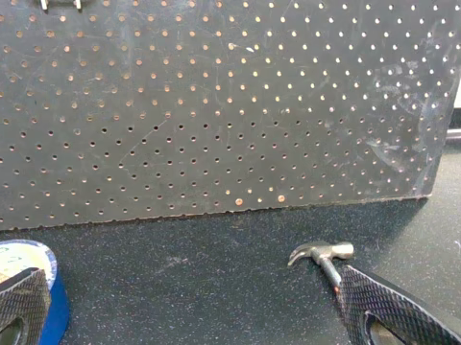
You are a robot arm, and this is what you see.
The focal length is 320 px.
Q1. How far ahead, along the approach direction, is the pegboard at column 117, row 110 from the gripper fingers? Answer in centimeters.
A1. 22.6cm

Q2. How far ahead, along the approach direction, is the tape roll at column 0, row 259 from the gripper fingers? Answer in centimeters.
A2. 10.9cm

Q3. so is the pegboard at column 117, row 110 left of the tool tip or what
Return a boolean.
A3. true

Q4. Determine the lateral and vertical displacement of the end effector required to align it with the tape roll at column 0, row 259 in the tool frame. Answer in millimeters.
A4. 155mm left and 101mm down

